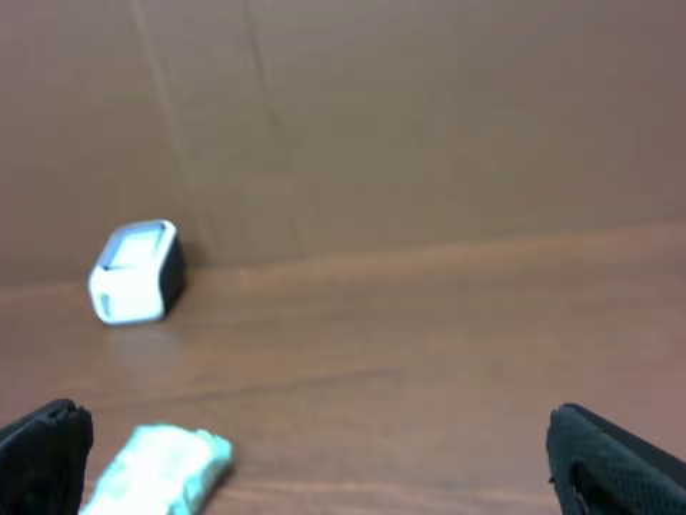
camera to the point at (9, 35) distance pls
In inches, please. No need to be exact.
Seen from the camera, the point at (9, 35) lies at a depth of 23 in.
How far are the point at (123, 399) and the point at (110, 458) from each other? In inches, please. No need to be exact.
The actual distance between the point at (123, 399) and the point at (110, 458) is close to 3 in.
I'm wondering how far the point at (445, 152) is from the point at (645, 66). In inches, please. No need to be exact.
Measured point to point, the point at (645, 66) and the point at (445, 152) are 9 in apart.
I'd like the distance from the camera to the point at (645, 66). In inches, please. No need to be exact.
The point at (645, 66) appears at a camera distance of 20 in.
